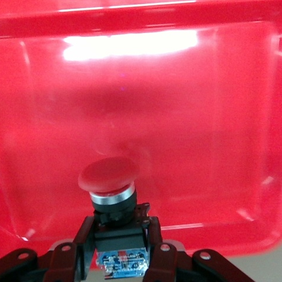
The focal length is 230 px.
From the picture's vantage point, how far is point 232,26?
20.8 centimetres

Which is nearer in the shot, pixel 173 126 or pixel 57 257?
pixel 57 257

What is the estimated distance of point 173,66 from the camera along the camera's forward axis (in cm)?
21.5

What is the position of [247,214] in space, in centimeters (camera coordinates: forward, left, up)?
(26.8, -12.5, -8.7)

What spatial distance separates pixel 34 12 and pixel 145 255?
0.19m

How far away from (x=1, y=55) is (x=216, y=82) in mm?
200

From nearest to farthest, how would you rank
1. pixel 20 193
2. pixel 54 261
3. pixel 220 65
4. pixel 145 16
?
1. pixel 54 261
2. pixel 145 16
3. pixel 220 65
4. pixel 20 193

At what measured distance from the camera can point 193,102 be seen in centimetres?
22.6

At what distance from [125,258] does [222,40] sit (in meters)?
0.20

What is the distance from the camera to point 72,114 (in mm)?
220

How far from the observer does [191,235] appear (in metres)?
0.26

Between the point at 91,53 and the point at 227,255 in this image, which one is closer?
the point at 91,53

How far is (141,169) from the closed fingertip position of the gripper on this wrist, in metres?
0.09

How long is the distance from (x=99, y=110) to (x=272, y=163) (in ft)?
0.62

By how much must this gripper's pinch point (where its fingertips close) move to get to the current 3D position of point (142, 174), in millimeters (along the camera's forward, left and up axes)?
(80, -16, 28)

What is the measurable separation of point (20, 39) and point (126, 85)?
3.99 inches

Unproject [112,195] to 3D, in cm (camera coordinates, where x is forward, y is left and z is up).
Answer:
(13.3, 1.7, -3.2)

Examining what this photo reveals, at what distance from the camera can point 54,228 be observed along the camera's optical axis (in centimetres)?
25.5

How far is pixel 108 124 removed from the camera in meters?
0.23

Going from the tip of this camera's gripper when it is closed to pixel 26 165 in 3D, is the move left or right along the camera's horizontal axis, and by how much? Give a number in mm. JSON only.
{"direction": "left", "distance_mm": 104}

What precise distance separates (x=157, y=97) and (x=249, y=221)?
18.3cm

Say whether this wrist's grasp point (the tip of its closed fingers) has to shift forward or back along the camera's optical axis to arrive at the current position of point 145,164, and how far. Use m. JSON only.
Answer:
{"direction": "forward", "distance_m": 0.077}

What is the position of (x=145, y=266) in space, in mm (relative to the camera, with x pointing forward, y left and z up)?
(148, -3, -83)

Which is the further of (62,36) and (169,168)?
(169,168)

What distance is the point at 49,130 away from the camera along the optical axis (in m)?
0.22

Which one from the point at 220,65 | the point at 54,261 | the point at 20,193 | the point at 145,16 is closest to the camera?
the point at 54,261

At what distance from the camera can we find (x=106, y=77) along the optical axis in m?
0.21
